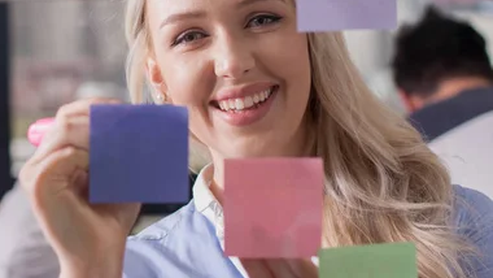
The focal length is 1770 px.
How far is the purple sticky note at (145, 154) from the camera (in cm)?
136.2
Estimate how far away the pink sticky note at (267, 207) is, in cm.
134.9
